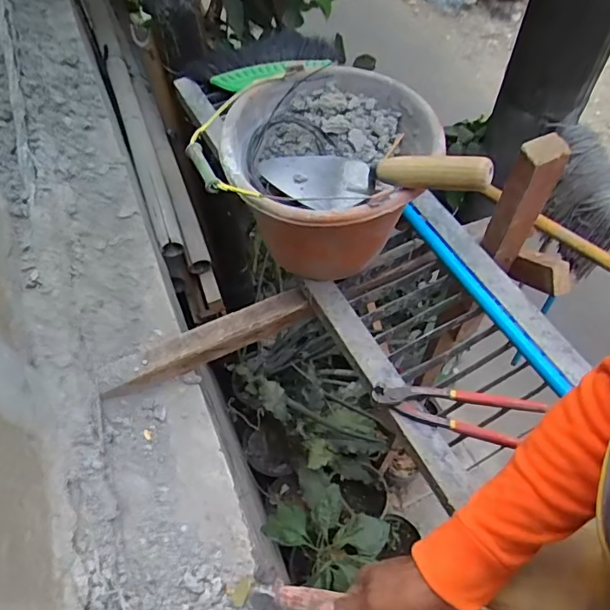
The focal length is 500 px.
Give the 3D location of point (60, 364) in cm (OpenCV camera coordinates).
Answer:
(-32.7, 7.9, 66.6)

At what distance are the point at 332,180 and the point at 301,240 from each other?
0.340 feet

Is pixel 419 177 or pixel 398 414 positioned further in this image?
pixel 398 414

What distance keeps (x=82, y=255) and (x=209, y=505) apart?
1.544 ft

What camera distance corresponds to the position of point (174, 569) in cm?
61.3

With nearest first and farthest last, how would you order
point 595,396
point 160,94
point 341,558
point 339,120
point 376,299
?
point 595,396 < point 339,120 < point 376,299 < point 160,94 < point 341,558

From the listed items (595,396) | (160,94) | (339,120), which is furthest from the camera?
(160,94)

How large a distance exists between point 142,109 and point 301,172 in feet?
2.751

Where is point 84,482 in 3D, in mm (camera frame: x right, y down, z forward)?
(-265, 214, 601)

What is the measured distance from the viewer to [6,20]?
42.50 inches

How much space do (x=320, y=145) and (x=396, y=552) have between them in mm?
1655

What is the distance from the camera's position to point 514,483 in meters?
0.449

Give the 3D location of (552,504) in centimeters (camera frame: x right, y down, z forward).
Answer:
(21.4, 17.3, 43.3)

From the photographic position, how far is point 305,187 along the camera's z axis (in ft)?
2.128

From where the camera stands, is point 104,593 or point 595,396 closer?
point 595,396

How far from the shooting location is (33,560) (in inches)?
18.18

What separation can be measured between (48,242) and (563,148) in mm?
749

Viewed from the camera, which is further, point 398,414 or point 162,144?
point 162,144

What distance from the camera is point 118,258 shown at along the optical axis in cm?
89.2

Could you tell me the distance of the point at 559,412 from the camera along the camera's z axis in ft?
1.487

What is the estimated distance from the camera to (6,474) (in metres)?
0.459

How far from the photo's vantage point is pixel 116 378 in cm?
71.1

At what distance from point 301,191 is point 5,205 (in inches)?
19.70
